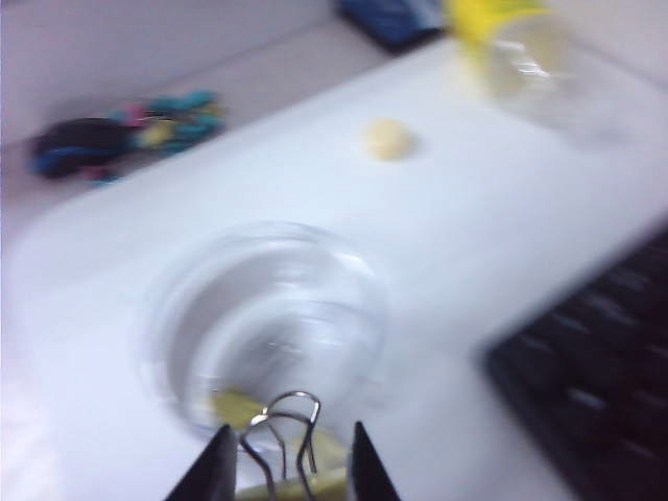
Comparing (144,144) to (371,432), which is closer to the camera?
(371,432)

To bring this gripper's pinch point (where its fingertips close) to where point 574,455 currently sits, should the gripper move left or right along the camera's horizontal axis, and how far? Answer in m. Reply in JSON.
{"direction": "right", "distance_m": 0.100}

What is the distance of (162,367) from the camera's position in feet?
0.682

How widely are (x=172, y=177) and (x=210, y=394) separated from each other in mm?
189

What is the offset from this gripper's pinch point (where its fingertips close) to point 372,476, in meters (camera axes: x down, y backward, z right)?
(0.002, 0.015, 0.014)

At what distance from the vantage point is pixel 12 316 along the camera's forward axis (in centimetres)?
29.9

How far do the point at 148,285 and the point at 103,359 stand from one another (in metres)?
0.051

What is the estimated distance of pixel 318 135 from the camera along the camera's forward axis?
1.215ft

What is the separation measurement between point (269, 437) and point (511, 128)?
26.3cm

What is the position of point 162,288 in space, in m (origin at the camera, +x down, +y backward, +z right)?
(0.025, -0.296, -0.110)

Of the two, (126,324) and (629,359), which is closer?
(629,359)

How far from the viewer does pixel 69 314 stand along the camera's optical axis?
0.293 metres

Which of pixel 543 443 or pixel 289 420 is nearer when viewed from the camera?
pixel 543 443

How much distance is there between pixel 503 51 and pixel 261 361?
26.0cm

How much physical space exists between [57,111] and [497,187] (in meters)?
0.482

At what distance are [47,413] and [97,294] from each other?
0.075m

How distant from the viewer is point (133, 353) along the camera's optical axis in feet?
0.883

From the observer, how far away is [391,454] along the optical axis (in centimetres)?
21.4

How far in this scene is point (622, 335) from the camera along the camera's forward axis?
8.08 inches

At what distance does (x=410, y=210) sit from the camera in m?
0.306

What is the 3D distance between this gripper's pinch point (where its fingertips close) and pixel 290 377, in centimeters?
15.1

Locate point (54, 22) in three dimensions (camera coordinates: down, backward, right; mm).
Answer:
(-225, -472, -284)

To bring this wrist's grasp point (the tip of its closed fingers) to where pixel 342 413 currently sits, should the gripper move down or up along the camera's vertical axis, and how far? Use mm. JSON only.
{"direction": "down", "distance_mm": 42}

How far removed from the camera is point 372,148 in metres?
0.341

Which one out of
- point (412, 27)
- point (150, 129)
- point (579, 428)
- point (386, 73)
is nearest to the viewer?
point (579, 428)

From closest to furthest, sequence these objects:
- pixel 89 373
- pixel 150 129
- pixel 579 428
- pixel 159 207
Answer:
pixel 579 428 → pixel 89 373 → pixel 159 207 → pixel 150 129

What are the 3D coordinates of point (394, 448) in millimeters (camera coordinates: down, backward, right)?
(90, -216, 24)
